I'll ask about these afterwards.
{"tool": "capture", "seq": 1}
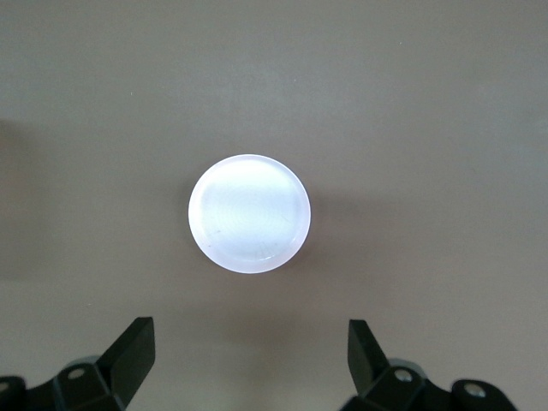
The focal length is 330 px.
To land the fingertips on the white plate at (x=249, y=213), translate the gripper three centimetres left, one centimetre up and thirty-six centimetres forward.
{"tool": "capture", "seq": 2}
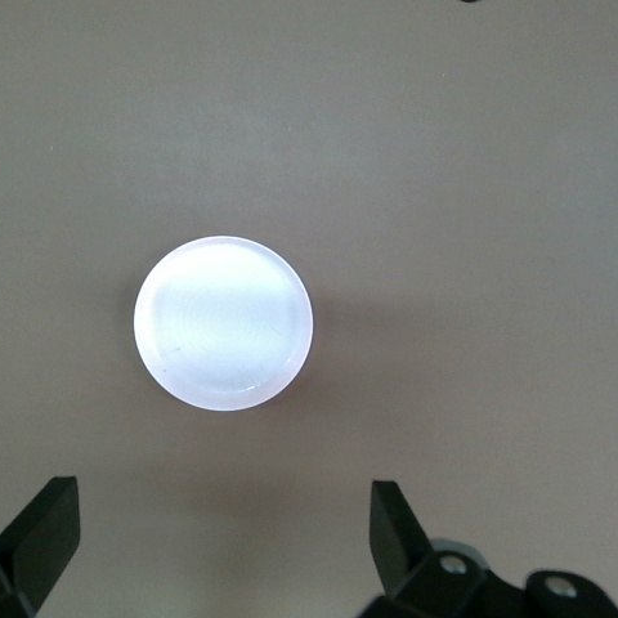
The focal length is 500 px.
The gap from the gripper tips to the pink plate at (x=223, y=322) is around thirty-seven centimetres.
